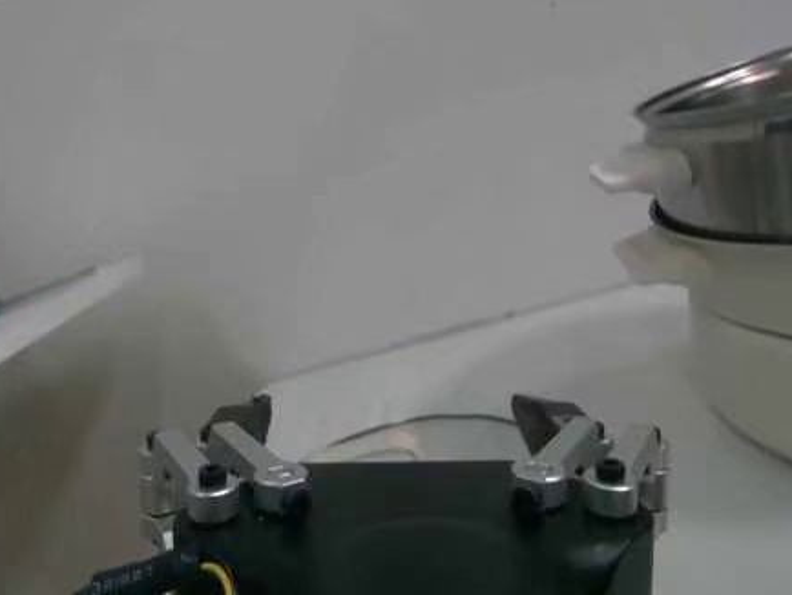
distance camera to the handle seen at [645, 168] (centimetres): 34.6
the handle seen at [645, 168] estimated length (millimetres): 63
